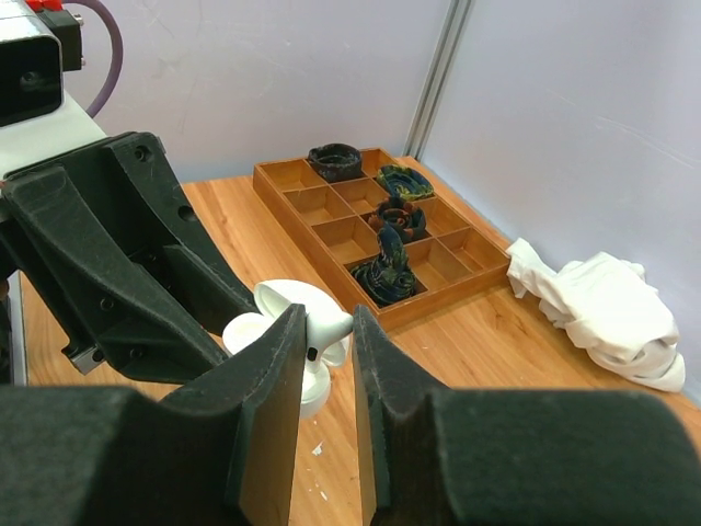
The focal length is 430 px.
The white stemmed earbud near 332,327: less than 10 cm from camera? Yes or no?
Answer: No.
Camera-to-surface at 111,231 range?
Answer: 18.2 cm.
camera to the case near 243,330 distance pls
Answer: 17.0 cm.
Is the surface at 259,459 nearer to the point the photo was taken from than the surface at 520,37? Yes or no?
Answer: Yes.
How far is the surface at 111,231 located from the white stemmed earbud near 332,327?
Answer: 10.9 cm.
